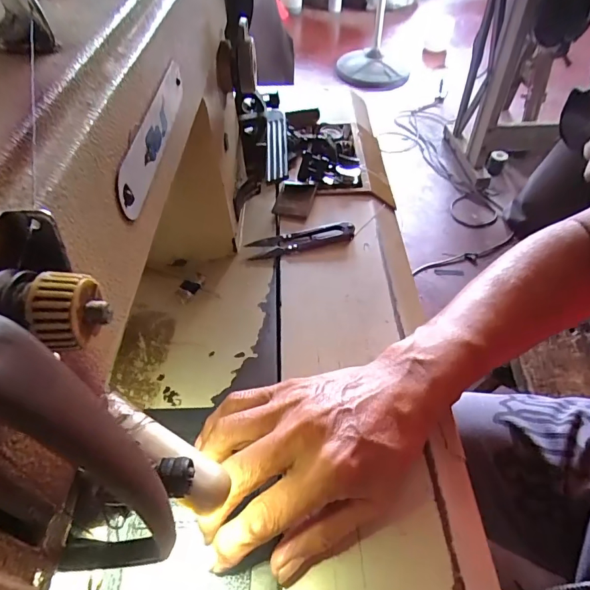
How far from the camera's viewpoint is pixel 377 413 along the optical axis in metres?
0.234

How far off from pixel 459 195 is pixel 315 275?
1.495m

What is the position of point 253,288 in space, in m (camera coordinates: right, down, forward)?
(-0.036, -0.005, 0.365)

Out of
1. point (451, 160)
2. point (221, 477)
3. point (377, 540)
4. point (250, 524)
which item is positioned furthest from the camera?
point (451, 160)

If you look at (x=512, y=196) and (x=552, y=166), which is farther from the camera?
(x=512, y=196)

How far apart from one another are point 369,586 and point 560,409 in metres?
0.333

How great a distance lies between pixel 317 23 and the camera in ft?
8.264

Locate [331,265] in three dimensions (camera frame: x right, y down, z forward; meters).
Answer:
(0.032, -0.026, 0.380)

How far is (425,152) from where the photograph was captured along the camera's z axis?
1.882 meters

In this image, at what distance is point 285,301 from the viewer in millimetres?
353

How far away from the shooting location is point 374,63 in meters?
2.142

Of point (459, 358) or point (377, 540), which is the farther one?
point (459, 358)

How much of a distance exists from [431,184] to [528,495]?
4.940 ft

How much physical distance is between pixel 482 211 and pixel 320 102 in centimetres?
107.8

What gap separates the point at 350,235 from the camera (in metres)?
0.402

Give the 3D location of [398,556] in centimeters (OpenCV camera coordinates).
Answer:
(5.6, 14.2, 23.3)

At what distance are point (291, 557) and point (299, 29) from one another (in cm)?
264.1

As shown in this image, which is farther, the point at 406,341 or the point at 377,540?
the point at 406,341

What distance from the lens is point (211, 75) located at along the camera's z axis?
330 millimetres

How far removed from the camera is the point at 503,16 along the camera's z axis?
52.21 inches

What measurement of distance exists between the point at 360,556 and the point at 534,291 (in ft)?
0.682

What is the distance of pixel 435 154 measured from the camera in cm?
183.7

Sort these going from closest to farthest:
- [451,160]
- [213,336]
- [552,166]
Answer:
[213,336]
[552,166]
[451,160]
